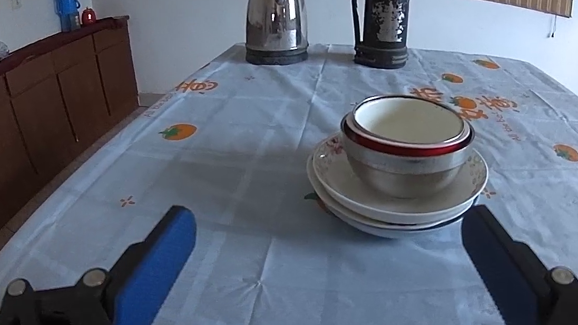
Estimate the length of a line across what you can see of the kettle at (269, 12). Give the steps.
Actual size ~ 14.6 cm
Edges: (246, 12), (305, 12)
Size in pixels = 305 - 246 = 59 px
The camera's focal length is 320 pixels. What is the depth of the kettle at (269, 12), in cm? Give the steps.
Distance = focal length * actual size / size in pixels = 320 * 14.6 / 59 = 79.2 cm
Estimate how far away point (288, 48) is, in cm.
76.5
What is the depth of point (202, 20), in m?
2.095
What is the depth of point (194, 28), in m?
2.127
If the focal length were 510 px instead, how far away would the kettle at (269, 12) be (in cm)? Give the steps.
Distance = focal length * actual size / size in pixels = 510 * 14.6 / 59 = 126.2 cm
